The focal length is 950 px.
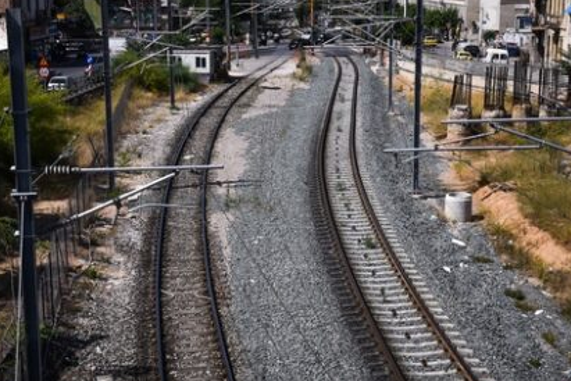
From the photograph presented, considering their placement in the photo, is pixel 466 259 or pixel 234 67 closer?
pixel 466 259

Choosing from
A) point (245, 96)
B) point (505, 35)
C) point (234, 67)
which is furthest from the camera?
point (505, 35)

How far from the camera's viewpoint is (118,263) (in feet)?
54.8

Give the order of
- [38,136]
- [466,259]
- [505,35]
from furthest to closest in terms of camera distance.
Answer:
[505,35], [38,136], [466,259]

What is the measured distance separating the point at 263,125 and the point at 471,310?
1738 cm

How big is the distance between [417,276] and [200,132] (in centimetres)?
1507

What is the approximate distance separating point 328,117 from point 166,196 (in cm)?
1173

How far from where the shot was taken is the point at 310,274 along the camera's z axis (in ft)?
51.4

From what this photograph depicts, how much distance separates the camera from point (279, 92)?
4006 centimetres

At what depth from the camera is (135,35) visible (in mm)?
45475

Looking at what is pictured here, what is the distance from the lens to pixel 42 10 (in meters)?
63.3

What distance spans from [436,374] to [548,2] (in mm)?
44641

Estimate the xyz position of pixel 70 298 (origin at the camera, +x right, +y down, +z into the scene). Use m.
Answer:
(-3.33, 1.66, 14.65)

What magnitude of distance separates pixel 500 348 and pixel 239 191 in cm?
1009

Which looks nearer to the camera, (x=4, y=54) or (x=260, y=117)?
(x=260, y=117)

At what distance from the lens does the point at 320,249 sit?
17013 mm

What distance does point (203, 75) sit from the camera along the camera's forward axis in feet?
141

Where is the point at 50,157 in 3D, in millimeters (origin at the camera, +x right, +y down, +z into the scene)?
(-5667, -788, 22920)

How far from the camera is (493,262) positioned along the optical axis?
1647 cm

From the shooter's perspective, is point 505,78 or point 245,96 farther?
point 245,96

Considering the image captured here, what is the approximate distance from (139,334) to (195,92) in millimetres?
27668

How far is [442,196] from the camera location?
20.8 m

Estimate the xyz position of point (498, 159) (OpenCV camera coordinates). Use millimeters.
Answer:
(5086, -747, 22882)
